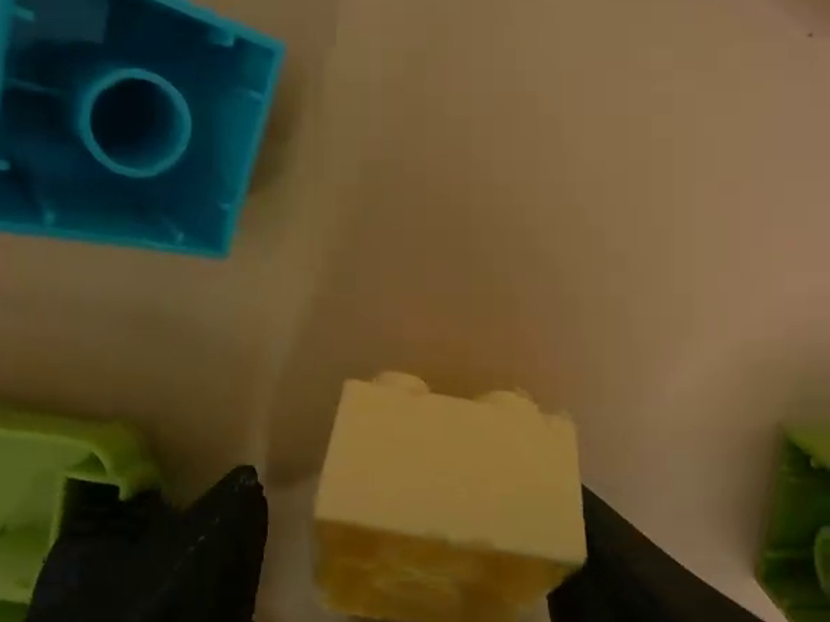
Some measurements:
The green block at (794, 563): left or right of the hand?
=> right
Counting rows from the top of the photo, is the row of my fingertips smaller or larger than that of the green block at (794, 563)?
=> smaller
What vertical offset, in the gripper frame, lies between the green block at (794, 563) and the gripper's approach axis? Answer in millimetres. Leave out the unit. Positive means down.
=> 17
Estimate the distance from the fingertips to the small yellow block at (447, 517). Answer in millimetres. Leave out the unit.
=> 32
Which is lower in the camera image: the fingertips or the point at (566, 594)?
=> the point at (566, 594)
